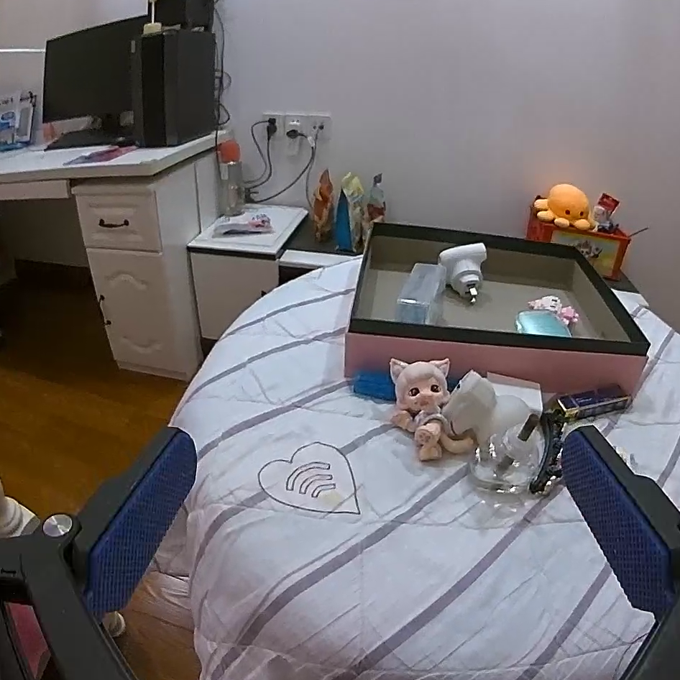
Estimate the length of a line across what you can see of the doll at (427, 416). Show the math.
Actual size ≈ 7.2 cm
Edge pixels: (412, 364), (439, 457)
Apparent size = sqrt((439 - 412)^2 + (457 - 364)^2) = 97 px
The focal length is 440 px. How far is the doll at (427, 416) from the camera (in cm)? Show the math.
Distance = focal length * actual size / apparent size = 440 * 7.2 / 97 = 32.7 cm
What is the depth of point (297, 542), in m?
0.24
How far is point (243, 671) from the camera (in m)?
0.20
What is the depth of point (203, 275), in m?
1.32
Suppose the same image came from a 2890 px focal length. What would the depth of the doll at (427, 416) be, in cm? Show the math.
Distance = focal length * actual size / apparent size = 2890 * 7.2 / 97 = 214.5 cm
